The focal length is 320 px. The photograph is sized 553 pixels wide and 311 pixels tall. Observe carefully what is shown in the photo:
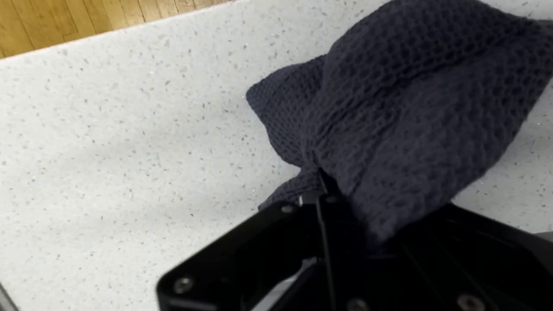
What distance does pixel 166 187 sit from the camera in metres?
0.252

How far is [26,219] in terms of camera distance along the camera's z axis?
0.272 meters

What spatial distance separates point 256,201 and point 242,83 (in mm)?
94

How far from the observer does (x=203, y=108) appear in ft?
0.743

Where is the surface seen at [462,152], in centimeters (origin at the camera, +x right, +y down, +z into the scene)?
(6.2, 0.0, 10.6)

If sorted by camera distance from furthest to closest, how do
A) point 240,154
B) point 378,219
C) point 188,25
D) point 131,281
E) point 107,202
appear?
point 131,281 → point 107,202 → point 240,154 → point 188,25 → point 378,219

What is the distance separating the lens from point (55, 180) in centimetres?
25.6

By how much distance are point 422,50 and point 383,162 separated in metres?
0.045

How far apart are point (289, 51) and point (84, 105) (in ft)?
0.506

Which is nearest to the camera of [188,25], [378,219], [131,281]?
[378,219]

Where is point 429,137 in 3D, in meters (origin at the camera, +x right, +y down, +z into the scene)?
(0.052, -0.005, 0.110)

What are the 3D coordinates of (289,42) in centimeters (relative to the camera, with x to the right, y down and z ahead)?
(0.6, -7.2, 20.7)

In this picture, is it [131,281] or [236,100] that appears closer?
[236,100]

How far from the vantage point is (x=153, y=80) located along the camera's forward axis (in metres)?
0.221

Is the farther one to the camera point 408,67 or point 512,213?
point 512,213

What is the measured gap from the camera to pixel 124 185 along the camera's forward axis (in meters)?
0.254

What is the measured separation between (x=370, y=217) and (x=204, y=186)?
0.166 meters

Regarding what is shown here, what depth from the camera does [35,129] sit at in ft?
0.788

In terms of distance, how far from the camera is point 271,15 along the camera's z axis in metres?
0.201

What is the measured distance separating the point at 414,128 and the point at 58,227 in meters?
0.298

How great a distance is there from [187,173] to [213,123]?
47mm

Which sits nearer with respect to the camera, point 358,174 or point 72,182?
point 358,174

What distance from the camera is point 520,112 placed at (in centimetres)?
11.2
